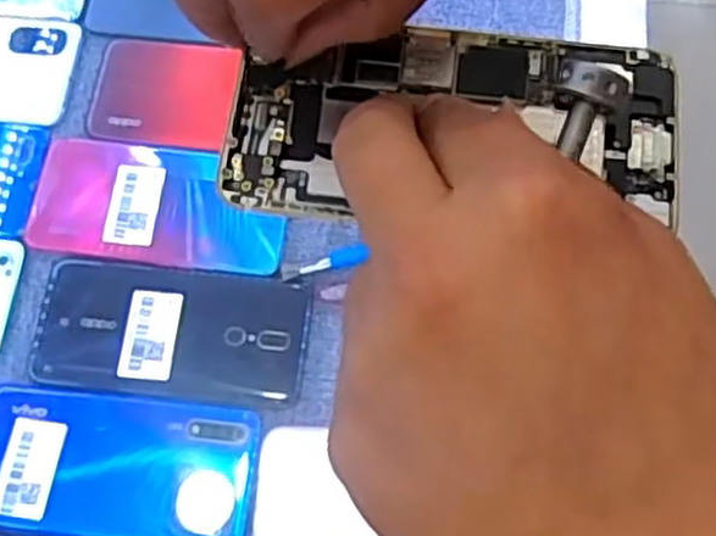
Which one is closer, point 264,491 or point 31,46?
point 264,491

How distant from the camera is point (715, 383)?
172 mm

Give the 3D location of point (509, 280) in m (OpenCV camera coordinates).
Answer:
(0.030, 0.002, 0.167)

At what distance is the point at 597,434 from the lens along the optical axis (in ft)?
0.548

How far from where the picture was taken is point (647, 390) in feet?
0.545

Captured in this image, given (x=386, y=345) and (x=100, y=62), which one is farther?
(x=100, y=62)

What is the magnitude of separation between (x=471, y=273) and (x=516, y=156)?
31mm

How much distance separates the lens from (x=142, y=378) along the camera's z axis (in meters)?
0.521

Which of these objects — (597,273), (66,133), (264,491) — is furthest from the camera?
(66,133)

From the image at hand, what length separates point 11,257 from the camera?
54.2 cm

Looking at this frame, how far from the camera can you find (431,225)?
0.177m

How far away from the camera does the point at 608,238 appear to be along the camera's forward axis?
0.170m

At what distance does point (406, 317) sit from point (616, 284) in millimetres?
42

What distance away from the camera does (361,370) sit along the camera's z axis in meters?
0.183

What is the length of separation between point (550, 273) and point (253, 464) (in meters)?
0.373

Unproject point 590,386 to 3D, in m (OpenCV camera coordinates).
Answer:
(0.045, 0.022, 0.165)

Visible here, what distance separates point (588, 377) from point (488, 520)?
37 millimetres

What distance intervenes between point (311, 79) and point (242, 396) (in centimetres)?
28.9

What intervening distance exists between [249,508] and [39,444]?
125mm

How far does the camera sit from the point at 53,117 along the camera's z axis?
0.565m

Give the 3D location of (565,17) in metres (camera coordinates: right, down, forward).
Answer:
(0.143, -0.172, 0.561)

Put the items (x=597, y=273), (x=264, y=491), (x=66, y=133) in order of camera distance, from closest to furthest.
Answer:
1. (x=597, y=273)
2. (x=264, y=491)
3. (x=66, y=133)
